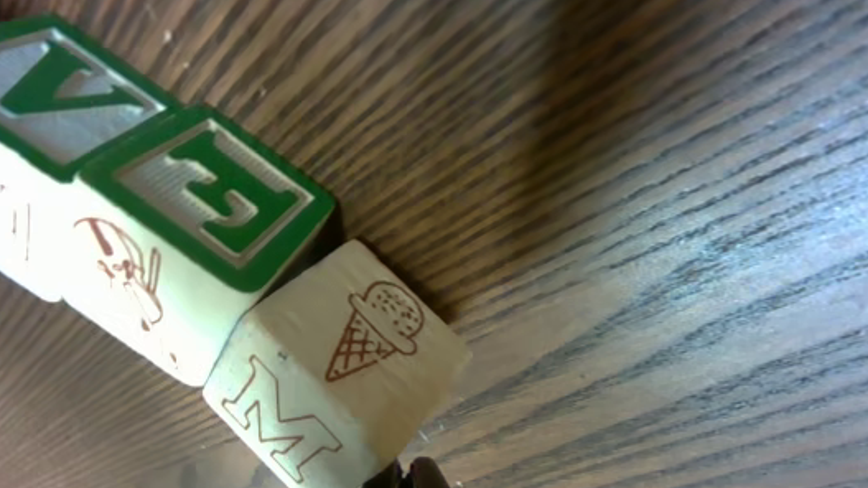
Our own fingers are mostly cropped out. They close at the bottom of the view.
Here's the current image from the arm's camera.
Taken left-right from the claw, the ice-cream-cone block @ (343, 360) is located 9 millimetres left.
